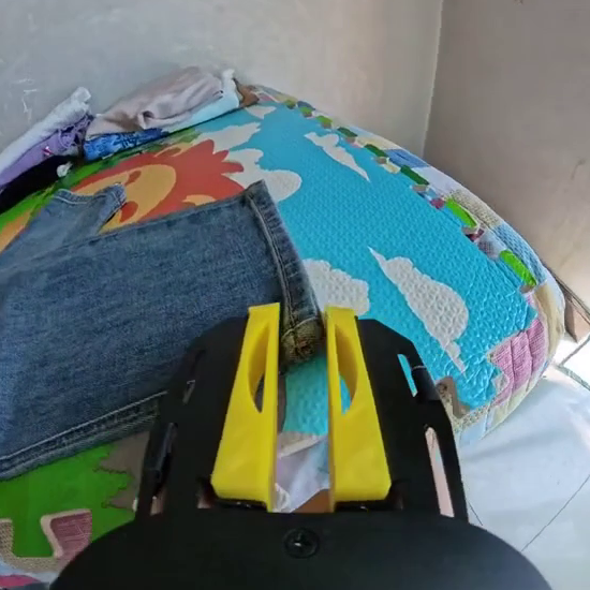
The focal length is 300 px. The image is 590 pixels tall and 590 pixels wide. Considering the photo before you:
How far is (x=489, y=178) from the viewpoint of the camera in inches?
43.81

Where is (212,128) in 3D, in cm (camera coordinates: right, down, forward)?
(-16.9, -34.2, 55.6)

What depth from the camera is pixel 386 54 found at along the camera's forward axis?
0.985 meters

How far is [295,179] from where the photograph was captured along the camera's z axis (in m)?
0.353

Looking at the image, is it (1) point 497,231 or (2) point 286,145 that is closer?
(1) point 497,231

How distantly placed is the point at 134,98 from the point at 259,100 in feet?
1.202

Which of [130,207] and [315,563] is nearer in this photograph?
[315,563]

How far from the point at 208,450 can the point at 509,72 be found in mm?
1410

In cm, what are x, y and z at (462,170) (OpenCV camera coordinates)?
(78.6, -59.7, 122.7)

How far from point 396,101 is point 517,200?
2.252 feet

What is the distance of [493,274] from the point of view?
0.237 meters

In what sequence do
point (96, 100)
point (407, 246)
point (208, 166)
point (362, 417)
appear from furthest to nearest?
point (96, 100) → point (208, 166) → point (407, 246) → point (362, 417)

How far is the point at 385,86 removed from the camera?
1099mm

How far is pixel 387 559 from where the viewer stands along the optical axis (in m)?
0.038

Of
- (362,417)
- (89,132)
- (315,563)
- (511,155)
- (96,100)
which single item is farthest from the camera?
(511,155)

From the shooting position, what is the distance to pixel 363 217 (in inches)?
11.50

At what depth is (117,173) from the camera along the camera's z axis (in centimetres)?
47.9

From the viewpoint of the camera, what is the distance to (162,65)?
2.413ft

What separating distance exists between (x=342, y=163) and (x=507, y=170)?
109.6 centimetres

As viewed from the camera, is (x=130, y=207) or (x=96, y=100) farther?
(x=96, y=100)

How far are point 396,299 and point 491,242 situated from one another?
0.450ft

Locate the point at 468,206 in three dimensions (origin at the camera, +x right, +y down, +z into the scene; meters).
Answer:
(0.200, -0.105, 0.308)

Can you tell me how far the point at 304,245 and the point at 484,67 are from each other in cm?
129.0
